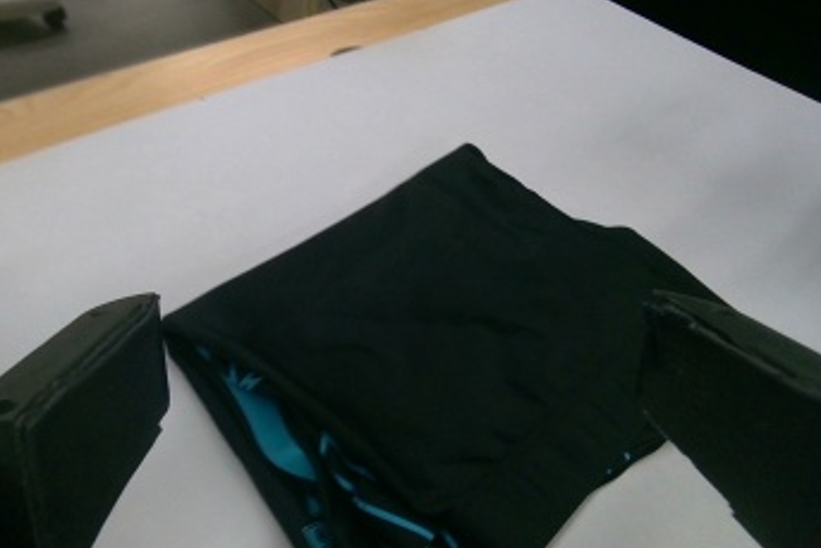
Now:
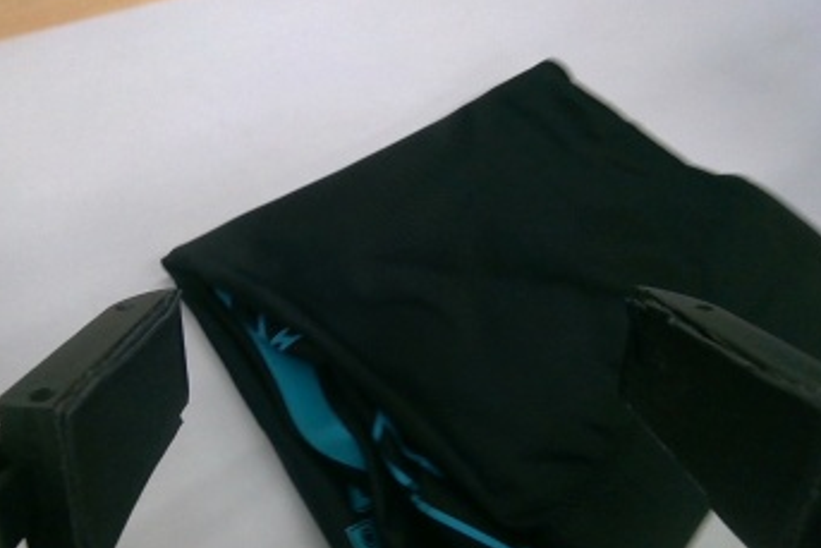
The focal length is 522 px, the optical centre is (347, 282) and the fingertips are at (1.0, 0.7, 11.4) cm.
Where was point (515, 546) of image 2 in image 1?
[433, 530]
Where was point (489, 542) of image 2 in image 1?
[411, 527]
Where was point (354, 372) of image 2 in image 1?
[303, 402]
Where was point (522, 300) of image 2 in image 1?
[443, 339]
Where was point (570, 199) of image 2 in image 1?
[483, 256]
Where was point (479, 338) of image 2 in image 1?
[406, 372]
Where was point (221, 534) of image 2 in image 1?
[204, 543]
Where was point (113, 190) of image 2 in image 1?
[114, 272]
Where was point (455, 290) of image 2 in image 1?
[388, 335]
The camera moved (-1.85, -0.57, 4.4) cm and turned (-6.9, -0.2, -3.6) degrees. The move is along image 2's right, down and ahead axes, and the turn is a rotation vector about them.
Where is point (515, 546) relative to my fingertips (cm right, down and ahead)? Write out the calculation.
Match in image 1: (433, 530)
Lens distortion: small
Without the rotation = (433, 530) rotated by (6.9, 0.2, 3.6) degrees = (418, 462)
Parallax in x = 418 - 515 = -97 px
Pixels from centre = 418 - 347 = 71 px
Depth = (focal length * move right - pixels from centre * move ahead) / parallax = (522 * (-1.85) - 71 * 4.4) / (-97) = (-965.7 - 312.4) / (-97) = -1278.1 / (-97) = 13.2 cm
Right of the camera = (x - centre x) * depth / focal length = (515 - 347) * 13.2 / 522 = 4.2 cm
Down from the camera = (y - centre y) * depth / focal length = (546 - 282) * 13.2 / 522 = 6.7 cm
Offset = (right, down, depth) - fingertips = (4.2, 6.7, 13.2) - (1.0, 0.7, 11.4) = (3.2, 6.0, 1.8) cm
If I closed now, would that point be between the fingertips? no
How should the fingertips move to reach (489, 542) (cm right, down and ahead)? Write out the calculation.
Match in image 1: (411, 527)
Lens distortion: small
Without the rotation = (411, 527) rotated by (6.9, 0.2, 3.6) degrees = (397, 458)
Parallax in x = 397 - 489 = -92 px
Pixels from centre = 397 - 347 = 50 px
Depth = (focal length * move right - pixels from centre * move ahead) / parallax = (522 * (-1.85) - 50 * 4.4) / (-92) = (-965.7 - 220) / (-92) = -1185.7 / (-92) = 12.9 cm
Right of the camera = (x - centre x) * depth / focal length = (489 - 347) * 12.9 / 522 = 3.5 cm
Down from the camera = (y - centre y) * depth / focal length = (542 - 282) * 12.9 / 522 = 6.4 cm
Offset = (right, down, depth) - fingertips = (3.5, 6.4, 12.9) - (1.0, 0.7, 11.4) = (2.5, 5.7, 1.5) cm
If I closed now, would that point be between the fingertips? no
